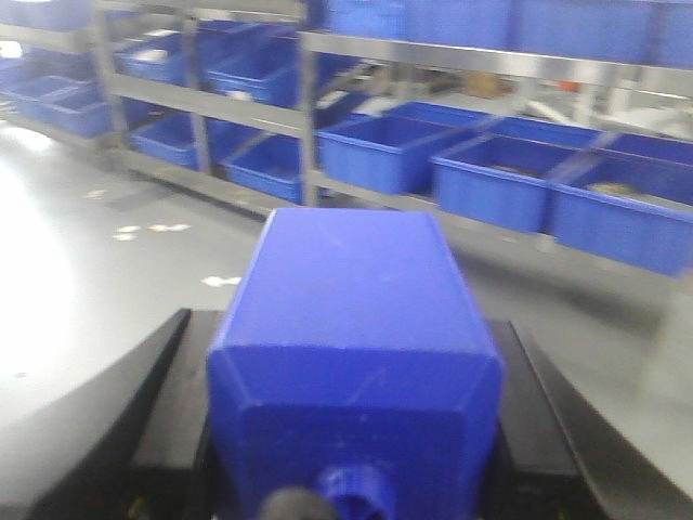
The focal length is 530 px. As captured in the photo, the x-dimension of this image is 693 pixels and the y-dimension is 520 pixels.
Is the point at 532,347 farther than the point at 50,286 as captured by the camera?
No

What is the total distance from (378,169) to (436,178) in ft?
0.731

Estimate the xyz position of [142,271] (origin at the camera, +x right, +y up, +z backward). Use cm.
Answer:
(-76.8, -13.7, -216.3)

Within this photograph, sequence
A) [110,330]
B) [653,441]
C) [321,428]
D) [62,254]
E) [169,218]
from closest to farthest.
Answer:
[321,428] → [653,441] → [110,330] → [62,254] → [169,218]

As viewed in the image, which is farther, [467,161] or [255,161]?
[255,161]

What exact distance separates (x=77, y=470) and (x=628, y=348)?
195.9 cm

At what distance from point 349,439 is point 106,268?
231.4 centimetres

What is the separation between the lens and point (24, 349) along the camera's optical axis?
1.725m

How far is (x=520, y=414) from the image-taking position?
86mm

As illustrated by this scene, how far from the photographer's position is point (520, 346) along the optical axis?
0.106m

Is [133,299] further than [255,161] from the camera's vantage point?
No

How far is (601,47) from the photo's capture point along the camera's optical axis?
4.641 feet

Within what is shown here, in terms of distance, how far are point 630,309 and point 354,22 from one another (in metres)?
1.398

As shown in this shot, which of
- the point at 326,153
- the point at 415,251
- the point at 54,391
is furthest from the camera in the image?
the point at 326,153

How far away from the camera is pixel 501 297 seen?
200.4 cm

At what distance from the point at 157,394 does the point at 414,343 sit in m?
0.042

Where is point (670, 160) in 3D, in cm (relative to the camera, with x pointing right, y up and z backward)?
(114.5, 26.0, -186.5)

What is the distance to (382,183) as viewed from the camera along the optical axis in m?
1.828

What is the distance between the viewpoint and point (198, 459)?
7.8 cm

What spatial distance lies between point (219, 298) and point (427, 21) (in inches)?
46.28

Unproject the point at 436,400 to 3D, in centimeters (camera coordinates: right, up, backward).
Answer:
(1.4, -2.3, -7.6)

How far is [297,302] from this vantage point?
0.293 feet

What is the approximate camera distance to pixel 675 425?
1445mm
